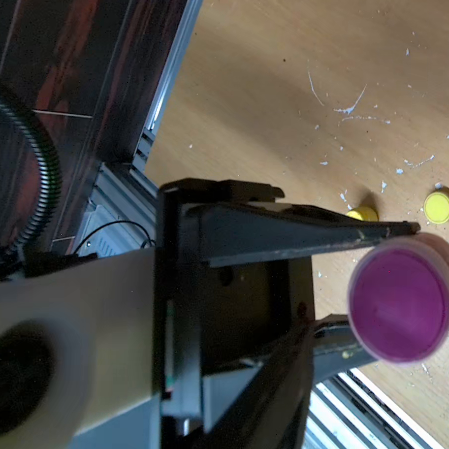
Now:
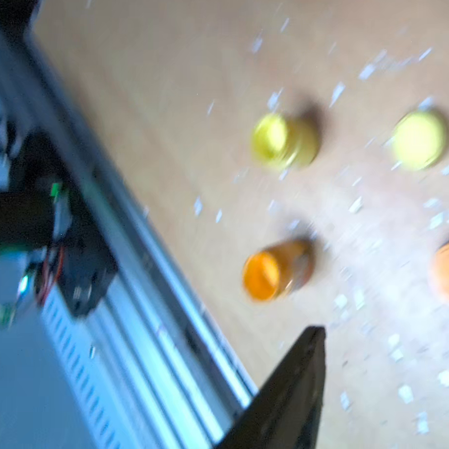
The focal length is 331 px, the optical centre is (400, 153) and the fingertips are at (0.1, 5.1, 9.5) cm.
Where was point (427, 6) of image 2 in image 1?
[428, 129]
